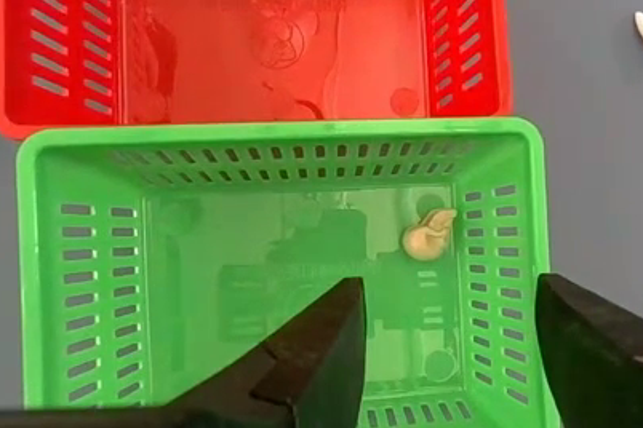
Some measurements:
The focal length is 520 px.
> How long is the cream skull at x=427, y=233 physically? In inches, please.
0.9 inches
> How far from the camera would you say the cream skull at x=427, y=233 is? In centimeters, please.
20.0 centimeters
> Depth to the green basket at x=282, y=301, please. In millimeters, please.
205 millimeters
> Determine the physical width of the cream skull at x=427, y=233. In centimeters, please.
1.5 centimeters
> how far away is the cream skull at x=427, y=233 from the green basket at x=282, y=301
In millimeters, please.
63 millimeters
